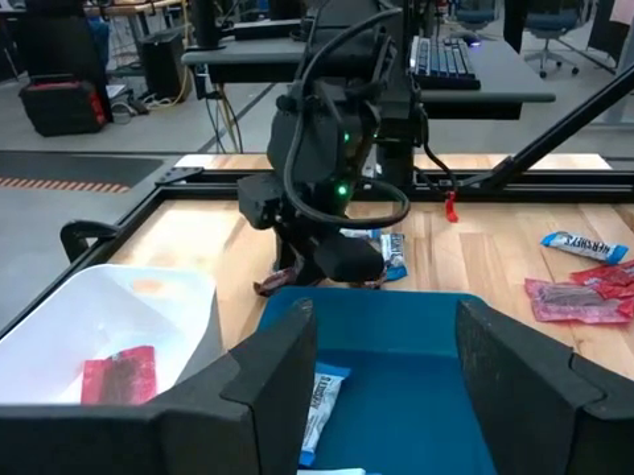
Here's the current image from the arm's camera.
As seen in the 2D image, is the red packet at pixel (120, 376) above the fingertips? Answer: No.
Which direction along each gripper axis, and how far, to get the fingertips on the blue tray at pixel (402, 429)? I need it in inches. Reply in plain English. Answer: The TCP reaches the blue tray at pixel (402, 429) after a tool-frame translation of 1.2 in right, 7.7 in down and 6.5 in forward.
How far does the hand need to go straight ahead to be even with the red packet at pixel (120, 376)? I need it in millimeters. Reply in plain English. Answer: In the pointing direction, the distance still to close between the jaws and the red packet at pixel (120, 376) is 215 mm.
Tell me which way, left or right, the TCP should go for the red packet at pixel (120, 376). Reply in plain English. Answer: To bring the tool in line with the red packet at pixel (120, 376), nudge it left.
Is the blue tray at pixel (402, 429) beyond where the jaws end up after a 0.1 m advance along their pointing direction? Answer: Yes.
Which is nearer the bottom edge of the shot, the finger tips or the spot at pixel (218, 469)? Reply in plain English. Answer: The spot at pixel (218, 469) is closer to the bottom edge than the finger tips.
